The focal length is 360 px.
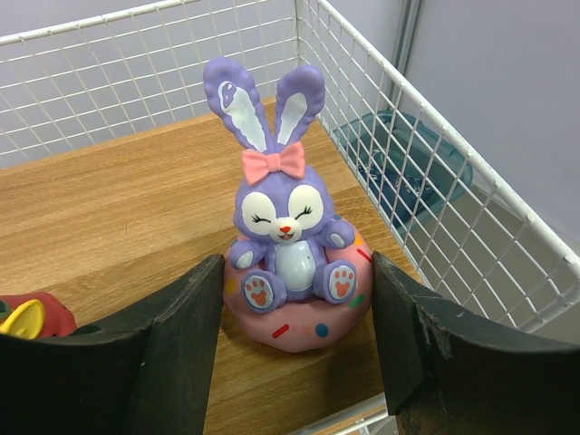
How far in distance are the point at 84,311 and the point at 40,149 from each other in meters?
0.39

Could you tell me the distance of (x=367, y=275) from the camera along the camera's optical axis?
0.13 m

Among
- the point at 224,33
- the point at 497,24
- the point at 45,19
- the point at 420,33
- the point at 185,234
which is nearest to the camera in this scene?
the point at 185,234

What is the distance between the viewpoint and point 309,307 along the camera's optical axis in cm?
12.7

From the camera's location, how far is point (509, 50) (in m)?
0.58

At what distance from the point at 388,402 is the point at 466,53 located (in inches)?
27.35

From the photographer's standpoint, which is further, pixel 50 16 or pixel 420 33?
pixel 420 33

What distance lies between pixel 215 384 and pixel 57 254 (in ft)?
0.35

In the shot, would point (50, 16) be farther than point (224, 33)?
No

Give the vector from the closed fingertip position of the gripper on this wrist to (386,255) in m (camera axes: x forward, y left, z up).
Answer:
(0.016, -0.042, 0.002)

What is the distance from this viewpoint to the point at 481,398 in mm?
58

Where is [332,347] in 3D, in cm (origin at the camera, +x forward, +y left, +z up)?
(14.1, -1.5, -5.2)

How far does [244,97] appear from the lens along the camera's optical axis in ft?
0.37

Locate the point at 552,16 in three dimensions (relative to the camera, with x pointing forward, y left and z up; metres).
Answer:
(0.505, -0.371, 0.290)

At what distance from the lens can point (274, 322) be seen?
0.13m

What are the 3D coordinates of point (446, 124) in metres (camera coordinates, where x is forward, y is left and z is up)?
(0.115, -0.049, 0.030)

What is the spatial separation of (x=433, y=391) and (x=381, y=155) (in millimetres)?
721

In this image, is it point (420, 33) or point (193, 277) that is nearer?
point (193, 277)

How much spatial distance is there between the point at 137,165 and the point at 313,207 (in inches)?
5.34

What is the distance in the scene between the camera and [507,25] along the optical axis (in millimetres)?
559

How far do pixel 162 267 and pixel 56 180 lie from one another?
0.10 m

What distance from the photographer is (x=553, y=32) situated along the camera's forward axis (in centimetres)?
51.4

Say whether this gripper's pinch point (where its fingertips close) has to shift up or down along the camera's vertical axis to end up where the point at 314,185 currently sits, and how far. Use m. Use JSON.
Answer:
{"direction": "up", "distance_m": 0.030}

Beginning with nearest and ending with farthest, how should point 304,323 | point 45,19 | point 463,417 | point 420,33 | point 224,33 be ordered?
point 463,417 → point 304,323 → point 45,19 → point 224,33 → point 420,33

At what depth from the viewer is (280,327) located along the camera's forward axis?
12.7 centimetres

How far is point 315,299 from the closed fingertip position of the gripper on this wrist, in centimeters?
2.4

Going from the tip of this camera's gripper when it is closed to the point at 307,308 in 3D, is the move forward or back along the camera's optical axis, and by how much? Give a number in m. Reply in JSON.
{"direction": "back", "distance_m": 0.022}
